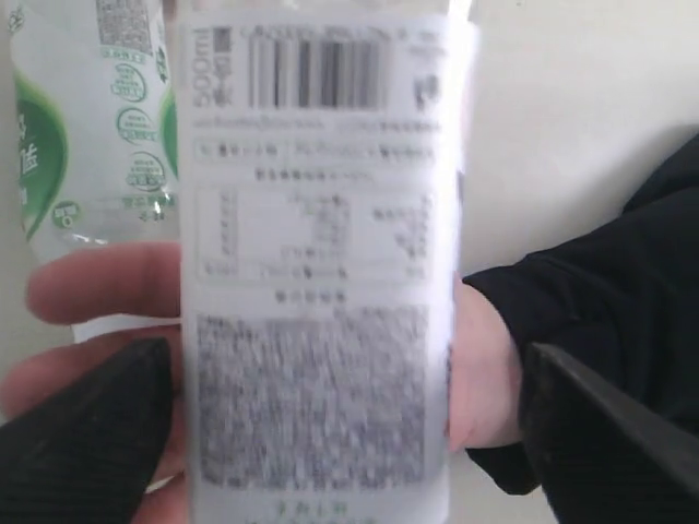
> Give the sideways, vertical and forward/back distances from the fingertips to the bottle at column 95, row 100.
left: 8.9 cm; up: 5.0 cm; forward: 9.3 cm
